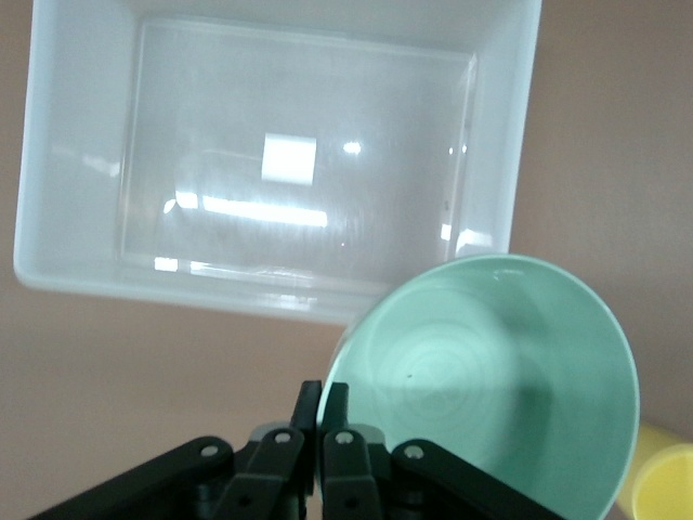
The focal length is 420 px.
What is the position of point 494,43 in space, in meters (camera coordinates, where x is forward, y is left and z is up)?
(0.326, -0.113, 0.173)

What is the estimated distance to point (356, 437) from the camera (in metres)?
0.12

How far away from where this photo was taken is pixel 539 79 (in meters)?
0.36

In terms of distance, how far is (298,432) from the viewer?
0.12 metres

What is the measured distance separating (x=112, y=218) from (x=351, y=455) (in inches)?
13.28

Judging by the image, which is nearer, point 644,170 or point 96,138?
point 96,138

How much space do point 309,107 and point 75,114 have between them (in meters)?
0.18

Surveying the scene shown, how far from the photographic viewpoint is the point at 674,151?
361 millimetres

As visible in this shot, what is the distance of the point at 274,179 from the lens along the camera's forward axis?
365 millimetres

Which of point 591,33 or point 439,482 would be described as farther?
point 591,33

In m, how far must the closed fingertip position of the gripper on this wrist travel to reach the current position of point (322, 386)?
0.02

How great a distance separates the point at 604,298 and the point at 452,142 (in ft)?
0.63

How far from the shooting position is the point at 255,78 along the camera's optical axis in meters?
0.36

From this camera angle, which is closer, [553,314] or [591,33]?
[553,314]

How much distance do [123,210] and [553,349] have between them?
35.2cm

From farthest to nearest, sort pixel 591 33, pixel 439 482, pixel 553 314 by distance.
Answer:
pixel 591 33 → pixel 553 314 → pixel 439 482

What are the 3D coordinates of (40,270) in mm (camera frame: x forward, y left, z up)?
(282, 210, -4)

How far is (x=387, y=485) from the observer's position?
0.11 metres

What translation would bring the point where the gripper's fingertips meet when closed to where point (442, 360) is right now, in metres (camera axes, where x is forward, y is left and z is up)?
(0.024, -0.052, 0.019)

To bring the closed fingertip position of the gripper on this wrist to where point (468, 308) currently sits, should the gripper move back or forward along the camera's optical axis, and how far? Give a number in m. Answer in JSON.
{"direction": "forward", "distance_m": 0.019}

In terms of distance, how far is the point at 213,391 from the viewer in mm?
375

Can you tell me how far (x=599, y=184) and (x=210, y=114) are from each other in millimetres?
344

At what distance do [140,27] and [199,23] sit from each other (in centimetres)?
5.1

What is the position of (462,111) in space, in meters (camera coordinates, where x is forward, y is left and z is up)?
(0.361, -0.097, 0.133)

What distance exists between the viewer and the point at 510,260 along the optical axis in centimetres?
14.9

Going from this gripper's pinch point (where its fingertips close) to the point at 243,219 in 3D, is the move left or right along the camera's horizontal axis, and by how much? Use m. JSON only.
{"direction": "left", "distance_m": 0.083}

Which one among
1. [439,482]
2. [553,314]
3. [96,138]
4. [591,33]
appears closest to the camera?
[439,482]
